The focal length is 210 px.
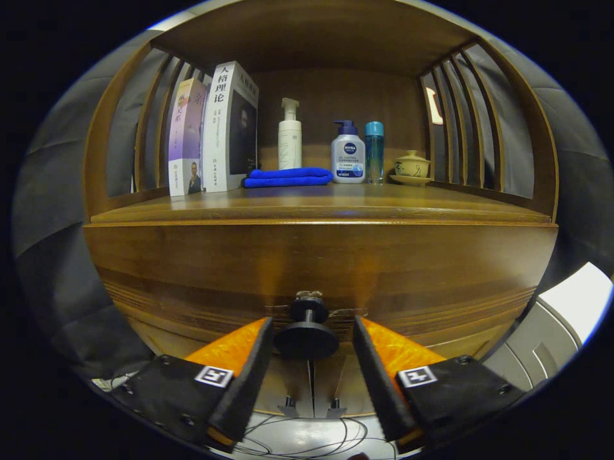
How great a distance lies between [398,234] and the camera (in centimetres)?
12.1

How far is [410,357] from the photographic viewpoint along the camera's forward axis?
0.243 ft

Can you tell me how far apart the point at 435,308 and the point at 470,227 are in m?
0.080

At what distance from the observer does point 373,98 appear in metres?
0.390

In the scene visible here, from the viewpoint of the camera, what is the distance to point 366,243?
125mm

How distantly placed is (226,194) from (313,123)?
0.319m

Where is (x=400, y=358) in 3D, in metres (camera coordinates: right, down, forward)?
(0.044, 0.071, 0.075)

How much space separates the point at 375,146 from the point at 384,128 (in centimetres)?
13.0

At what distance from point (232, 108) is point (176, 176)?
0.475ft

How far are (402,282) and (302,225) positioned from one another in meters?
0.083

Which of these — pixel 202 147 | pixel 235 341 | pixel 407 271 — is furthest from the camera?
pixel 202 147

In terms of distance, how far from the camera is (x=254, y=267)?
0.134 m

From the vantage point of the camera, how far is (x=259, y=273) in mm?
136

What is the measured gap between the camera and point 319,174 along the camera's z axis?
31.5 centimetres

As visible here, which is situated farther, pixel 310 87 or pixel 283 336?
pixel 310 87

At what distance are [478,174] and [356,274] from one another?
1.021 ft

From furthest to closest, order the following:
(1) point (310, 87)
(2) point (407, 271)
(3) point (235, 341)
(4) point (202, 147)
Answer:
(1) point (310, 87) → (4) point (202, 147) → (2) point (407, 271) → (3) point (235, 341)

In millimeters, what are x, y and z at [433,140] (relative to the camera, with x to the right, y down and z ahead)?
(288, -243, 379)

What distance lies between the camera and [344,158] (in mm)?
348

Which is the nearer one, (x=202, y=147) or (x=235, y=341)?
(x=235, y=341)

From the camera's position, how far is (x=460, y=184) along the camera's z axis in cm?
30.8

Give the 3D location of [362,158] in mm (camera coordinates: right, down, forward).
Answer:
(100, -151, 352)

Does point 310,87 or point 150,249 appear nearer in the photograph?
point 150,249
